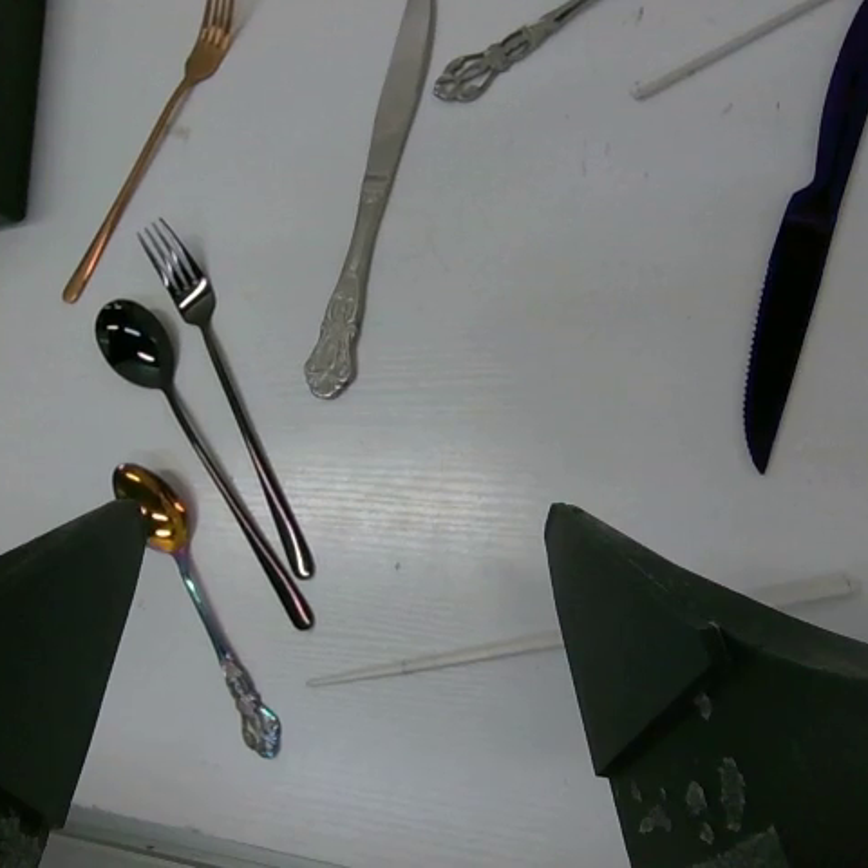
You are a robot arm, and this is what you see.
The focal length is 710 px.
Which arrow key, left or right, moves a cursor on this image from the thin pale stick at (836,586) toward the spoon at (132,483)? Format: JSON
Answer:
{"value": "left"}
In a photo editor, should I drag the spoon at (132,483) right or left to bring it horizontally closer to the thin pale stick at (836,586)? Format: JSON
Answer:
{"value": "right"}
